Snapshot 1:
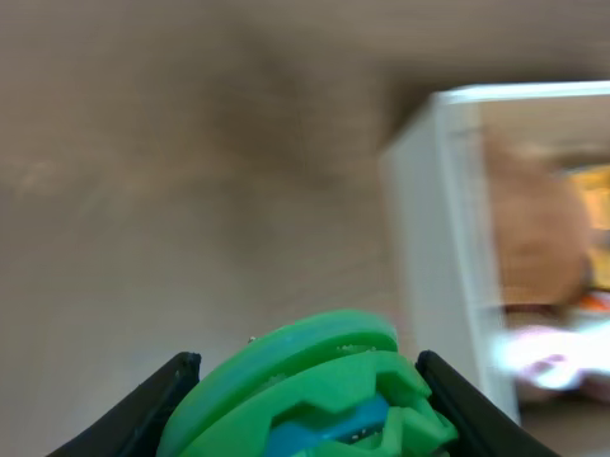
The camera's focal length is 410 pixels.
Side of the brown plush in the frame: right.
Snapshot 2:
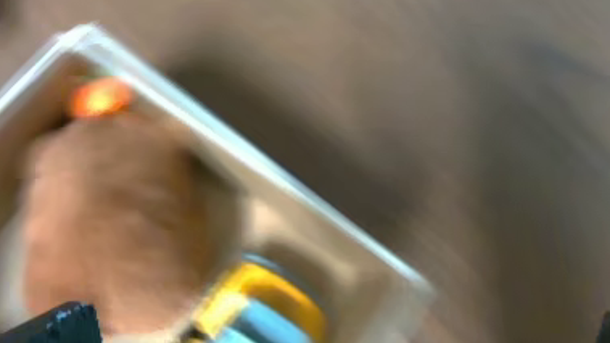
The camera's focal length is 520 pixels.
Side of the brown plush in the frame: left.
